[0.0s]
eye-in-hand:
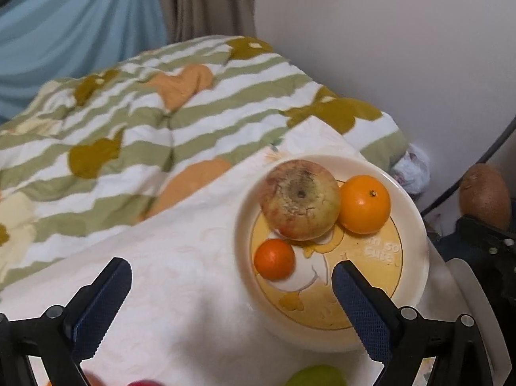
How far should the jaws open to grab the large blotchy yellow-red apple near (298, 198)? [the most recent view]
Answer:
approx. 2.7 inches
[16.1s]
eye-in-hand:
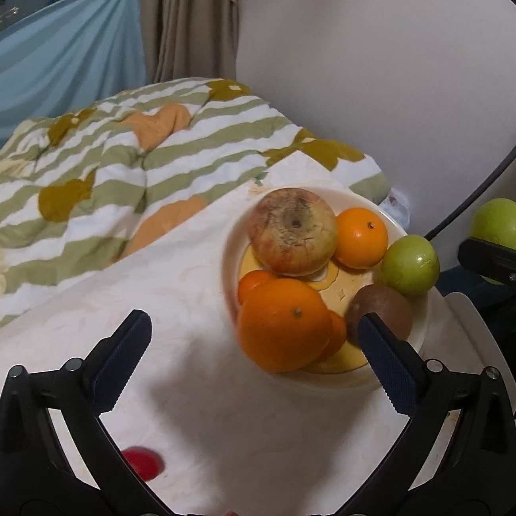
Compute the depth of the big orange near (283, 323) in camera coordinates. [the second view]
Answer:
approx. 4.9 inches
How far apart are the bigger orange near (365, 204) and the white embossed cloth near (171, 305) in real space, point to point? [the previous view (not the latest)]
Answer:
approx. 7.8 inches
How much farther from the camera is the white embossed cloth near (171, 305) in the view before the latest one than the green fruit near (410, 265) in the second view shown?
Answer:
1.4 inches
